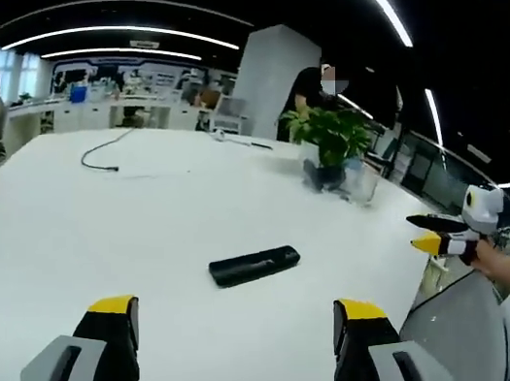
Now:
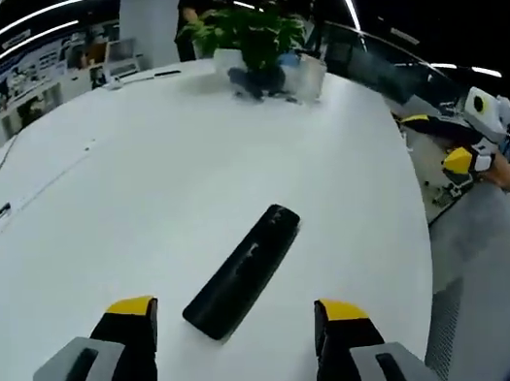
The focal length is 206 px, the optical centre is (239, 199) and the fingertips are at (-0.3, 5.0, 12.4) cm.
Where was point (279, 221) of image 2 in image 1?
[289, 256]
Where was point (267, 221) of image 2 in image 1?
[282, 252]
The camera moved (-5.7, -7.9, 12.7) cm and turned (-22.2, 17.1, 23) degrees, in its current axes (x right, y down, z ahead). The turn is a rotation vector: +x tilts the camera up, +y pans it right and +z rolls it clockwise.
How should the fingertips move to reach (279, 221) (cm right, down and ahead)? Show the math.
Same point in image 1: (289, 256)
Lens distortion: small
Corrected for the turn = (289, 256) rotated by (22.2, -17.1, -23) degrees = (229, 165)
Disparity in y = 165 - 221 = -56 px
Pixels from centre = 165 - 199 = -34 px
Depth = (focal length * move down - pixels from centre * move ahead) / disparity = (206 * (-7.9) - (-34) * 12.7) / (-56) = (-1627.4 - (-431.8)) / (-56) = -1195.6 / (-56) = 21.3 cm
Right of the camera = (x - centre x) * depth / focal length = (279 - 239) * 21.3 / 206 = 4.1 cm
Down from the camera = (y - centre y) * depth / focal length = (221 - 199) * 21.3 / 206 = 2.3 cm
Offset = (right, down, depth) - fingertips = (4.1, 2.3, 21.3) - (-0.3, 5.0, 12.4) = (4.4, -2.7, 8.9) cm
Between the fingers? no
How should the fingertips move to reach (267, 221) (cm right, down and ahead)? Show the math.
Same point in image 1: (282, 252)
Lens distortion: small
Corrected for the turn = (282, 252) rotated by (22.2, -17.1, -23) degrees = (221, 164)
Disparity in y = 164 - 221 = -57 px
Pixels from centre = 164 - 199 = -35 px
Depth = (focal length * move down - pixels from centre * move ahead) / disparity = (206 * (-7.9) - (-35) * 12.7) / (-57) = (-1627.4 - (-444.5)) / (-57) = -1182.9 / (-57) = 20.8 cm
Right of the camera = (x - centre x) * depth / focal length = (267 - 239) * 20.8 / 206 = 2.8 cm
Down from the camera = (y - centre y) * depth / focal length = (221 - 199) * 20.8 / 206 = 2.2 cm
Offset = (right, down, depth) - fingertips = (2.8, 2.2, 20.8) - (-0.3, 5.0, 12.4) = (3.1, -2.8, 8.4) cm
Between the fingers? no
